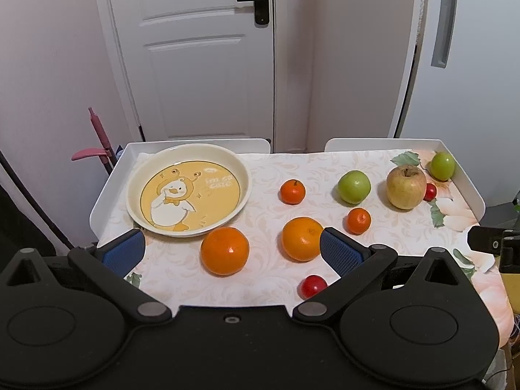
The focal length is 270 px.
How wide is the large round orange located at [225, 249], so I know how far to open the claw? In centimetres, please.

5.9 centimetres.

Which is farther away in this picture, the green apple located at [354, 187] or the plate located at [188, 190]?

The plate.

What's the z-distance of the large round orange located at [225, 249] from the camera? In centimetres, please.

31.1 centimetres.

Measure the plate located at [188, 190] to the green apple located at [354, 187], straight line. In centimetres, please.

26.3 centimetres.

